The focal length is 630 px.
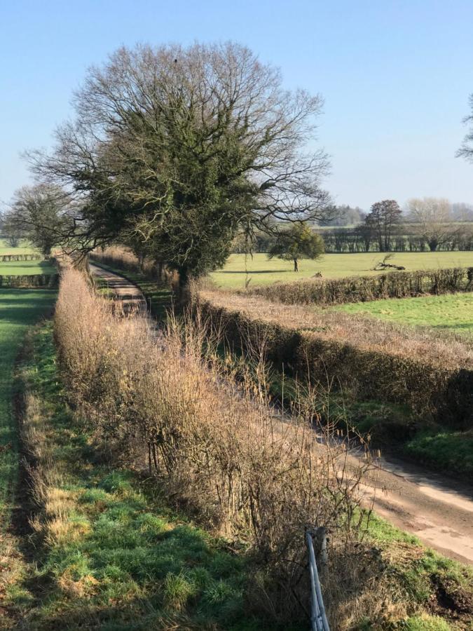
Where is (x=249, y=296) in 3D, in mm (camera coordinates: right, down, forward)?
(580, -854, 28750)

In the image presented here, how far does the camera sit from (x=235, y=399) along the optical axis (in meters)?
8.36

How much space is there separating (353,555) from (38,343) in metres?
22.7

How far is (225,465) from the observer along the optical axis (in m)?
7.96

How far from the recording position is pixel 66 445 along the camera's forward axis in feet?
38.9

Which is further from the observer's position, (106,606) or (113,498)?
(113,498)

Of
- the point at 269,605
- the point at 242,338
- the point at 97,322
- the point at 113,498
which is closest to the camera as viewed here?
the point at 269,605

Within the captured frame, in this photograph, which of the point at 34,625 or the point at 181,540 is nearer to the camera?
the point at 34,625

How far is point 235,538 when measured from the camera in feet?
24.9

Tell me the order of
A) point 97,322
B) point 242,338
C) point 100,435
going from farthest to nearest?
1. point 242,338
2. point 97,322
3. point 100,435

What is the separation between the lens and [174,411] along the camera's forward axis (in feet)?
31.2

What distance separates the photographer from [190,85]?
31.8 m

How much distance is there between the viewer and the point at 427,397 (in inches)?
491

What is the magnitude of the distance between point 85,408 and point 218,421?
5.73m

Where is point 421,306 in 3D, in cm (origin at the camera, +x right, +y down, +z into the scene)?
(985, -50, 3328)

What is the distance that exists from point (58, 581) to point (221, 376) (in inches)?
146

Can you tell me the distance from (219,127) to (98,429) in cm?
2351

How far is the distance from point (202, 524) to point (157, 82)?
92.2 ft

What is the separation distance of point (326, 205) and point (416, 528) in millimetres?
28707

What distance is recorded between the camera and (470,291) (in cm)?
4012

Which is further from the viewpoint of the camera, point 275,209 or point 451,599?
point 275,209

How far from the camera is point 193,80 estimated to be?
106 feet

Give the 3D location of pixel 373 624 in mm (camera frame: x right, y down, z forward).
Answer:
(1152, 2588, 5242)
